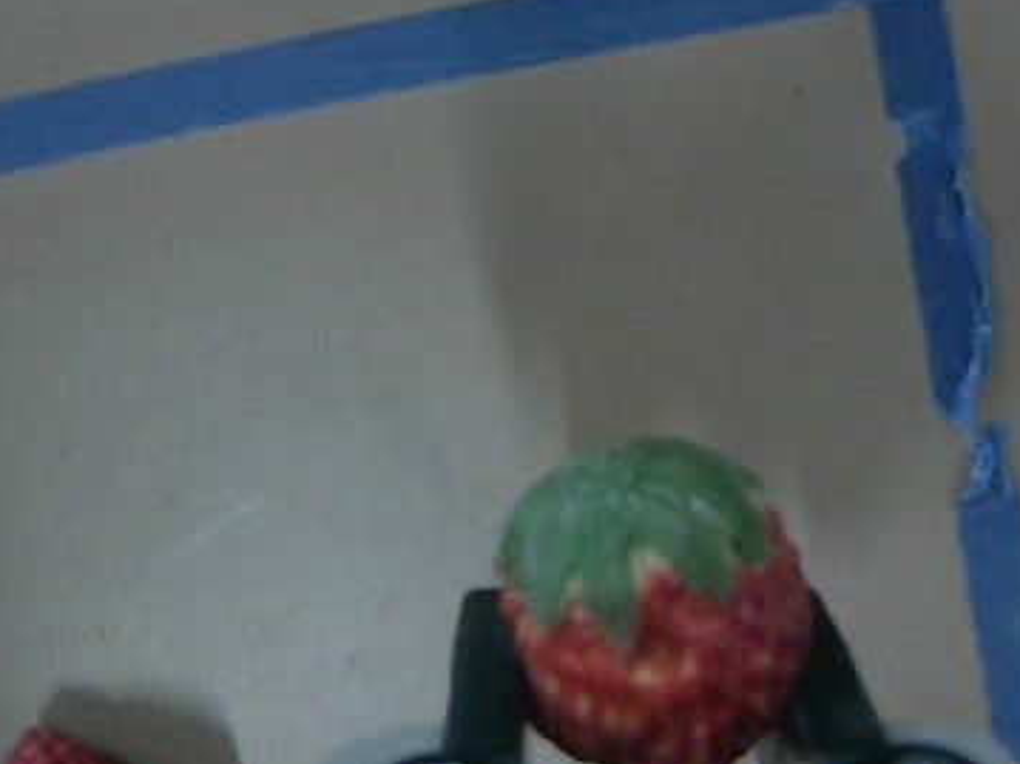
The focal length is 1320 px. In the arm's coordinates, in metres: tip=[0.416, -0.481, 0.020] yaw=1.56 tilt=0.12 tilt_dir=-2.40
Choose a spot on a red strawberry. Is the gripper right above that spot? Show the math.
Red strawberry: pixel (654, 597)
Going straight down, the gripper lands at: (641, 672)
Gap right in the image ≈ 0.003 m
Gap up in the image ≈ 0.019 m
Image right, in the arm's axes = (cos(yaw), sin(yaw)) = (cos(1.56), sin(1.56)) = (0.011, 1.000)
Image up, in the arm's axes = (-sin(yaw), cos(yaw)) = (-1.000, 0.011)
Move = gap right · image right + gap up · image up = 0.003 · (0.011, 1.000) + 0.019 · (-1.000, 0.011) = (-0.019, 0.003) m
New position = tip + move = (0.416, -0.481) + (-0.019, 0.003) = (0.397, -0.478) m
Distance to move = √((-0.019)² + 0.003²) = 0.019 m
Lined up (within 0.02 m)? 0.019 < 0.02, so yes
